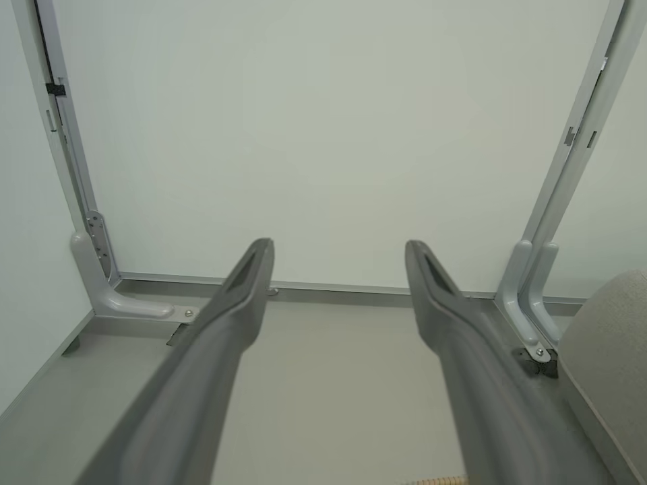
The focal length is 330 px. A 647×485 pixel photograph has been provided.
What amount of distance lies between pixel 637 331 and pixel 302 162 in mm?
619

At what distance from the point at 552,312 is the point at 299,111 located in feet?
2.595

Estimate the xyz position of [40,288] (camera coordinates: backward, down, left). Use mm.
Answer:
(-537, 76, 465)

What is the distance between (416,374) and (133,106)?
776mm

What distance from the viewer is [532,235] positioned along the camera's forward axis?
29.91 inches

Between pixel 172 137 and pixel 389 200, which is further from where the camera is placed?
pixel 389 200

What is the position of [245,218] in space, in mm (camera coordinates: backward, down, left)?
(-726, -54, 169)

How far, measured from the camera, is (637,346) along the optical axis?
463 mm

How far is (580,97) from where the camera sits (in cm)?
60.6

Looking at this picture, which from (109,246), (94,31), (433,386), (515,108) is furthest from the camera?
(109,246)

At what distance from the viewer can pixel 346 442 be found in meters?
0.577

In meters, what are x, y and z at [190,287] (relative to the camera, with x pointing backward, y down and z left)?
(-0.849, 0.113, 0.338)

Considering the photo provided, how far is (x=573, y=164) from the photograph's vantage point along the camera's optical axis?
67.5 cm

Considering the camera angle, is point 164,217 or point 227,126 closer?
point 227,126

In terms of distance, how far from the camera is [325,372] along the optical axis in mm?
698

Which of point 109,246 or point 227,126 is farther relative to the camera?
point 109,246

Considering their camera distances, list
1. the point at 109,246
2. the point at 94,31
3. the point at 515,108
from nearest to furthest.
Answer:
1. the point at 94,31
2. the point at 515,108
3. the point at 109,246

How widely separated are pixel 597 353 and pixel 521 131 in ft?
1.397

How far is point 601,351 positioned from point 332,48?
2.235 feet

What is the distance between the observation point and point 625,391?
0.472m

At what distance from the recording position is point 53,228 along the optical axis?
1.817ft

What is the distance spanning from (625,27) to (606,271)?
564 mm

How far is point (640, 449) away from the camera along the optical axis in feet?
1.427
